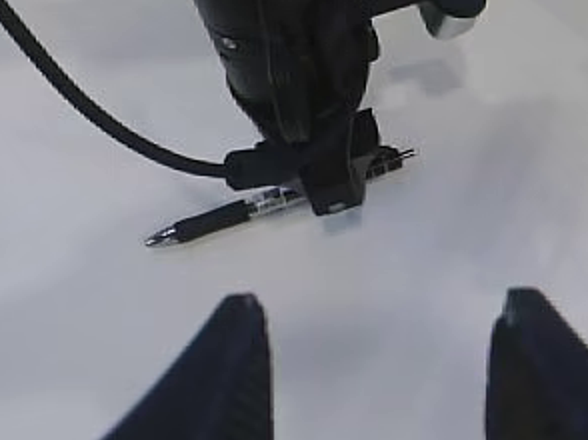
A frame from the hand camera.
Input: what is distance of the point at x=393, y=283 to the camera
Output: Somewhere near 49.0 centimeters.
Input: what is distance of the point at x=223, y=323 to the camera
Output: Somewhere near 11.0 centimeters.
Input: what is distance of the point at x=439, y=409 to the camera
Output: Somewhere near 45.3 centimeters.
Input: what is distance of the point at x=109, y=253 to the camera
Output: Somewhere near 52.1 centimeters.
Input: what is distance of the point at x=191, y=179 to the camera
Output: Somewhere near 53.8 centimeters.
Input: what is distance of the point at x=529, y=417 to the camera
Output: Somewhere near 9.6 centimeters.
